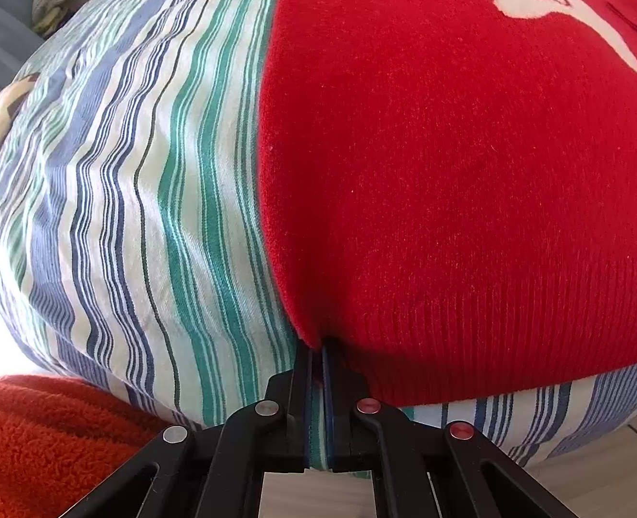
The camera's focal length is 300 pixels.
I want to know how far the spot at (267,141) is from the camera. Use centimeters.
About 11.7 centimeters.
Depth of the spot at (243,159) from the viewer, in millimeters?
That's 128 millimeters.
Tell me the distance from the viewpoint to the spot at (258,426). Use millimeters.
64 millimeters, roughly.
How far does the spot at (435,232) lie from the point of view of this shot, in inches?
Somewhere near 4.0 inches.
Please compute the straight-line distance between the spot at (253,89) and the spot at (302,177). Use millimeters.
They're about 69 millimeters apart.
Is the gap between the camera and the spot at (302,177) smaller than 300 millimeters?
yep
